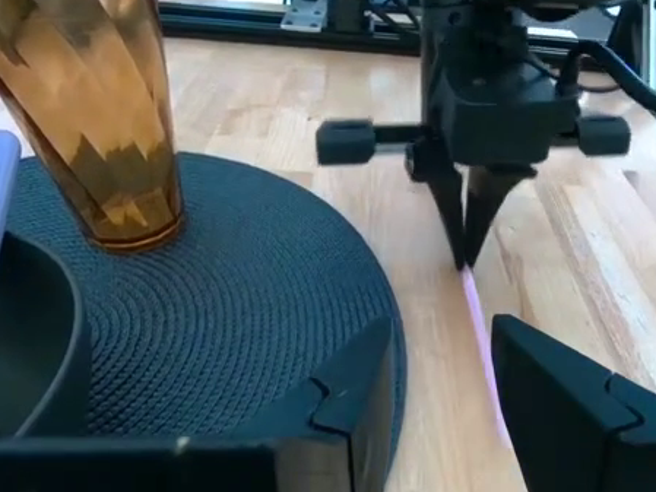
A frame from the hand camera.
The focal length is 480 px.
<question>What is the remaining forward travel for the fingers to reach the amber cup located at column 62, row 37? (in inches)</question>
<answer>5.2</answer>
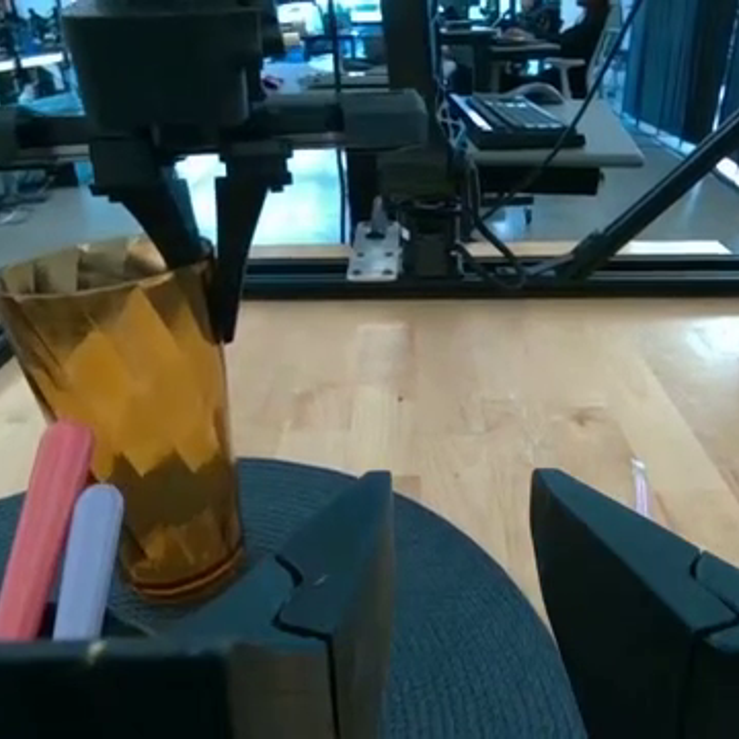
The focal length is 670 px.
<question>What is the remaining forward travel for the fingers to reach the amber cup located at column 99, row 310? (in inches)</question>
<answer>5.5</answer>
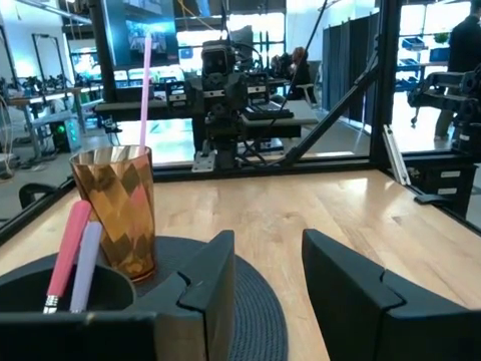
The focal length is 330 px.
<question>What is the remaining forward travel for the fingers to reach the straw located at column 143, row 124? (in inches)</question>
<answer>11.5</answer>
